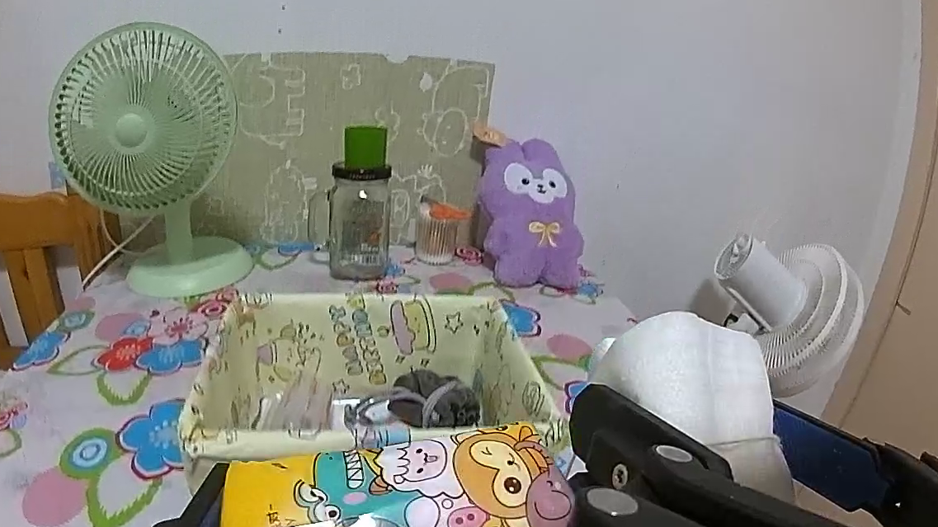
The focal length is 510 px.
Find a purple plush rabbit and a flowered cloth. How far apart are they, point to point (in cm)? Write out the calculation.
Purple plush rabbit: pixel (534, 216), depth ≈ 63.1 cm
Flowered cloth: pixel (68, 472), depth ≈ 31.4 cm
Difference in the image plane ≈ 49.6 cm
Depth difference = 63.1 − 31.4 = 31.7 cm
Straight-line distance = √(difference in the image plane² + depth difference²) = √(49.6² + 31.7²) = 58.9 cm
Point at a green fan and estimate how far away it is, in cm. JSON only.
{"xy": [150, 158], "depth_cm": 45.3}
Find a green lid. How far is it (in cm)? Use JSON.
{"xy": [365, 147], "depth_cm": 56.8}
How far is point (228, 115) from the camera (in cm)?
47.1
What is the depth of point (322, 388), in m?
0.37
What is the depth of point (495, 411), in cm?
34.3
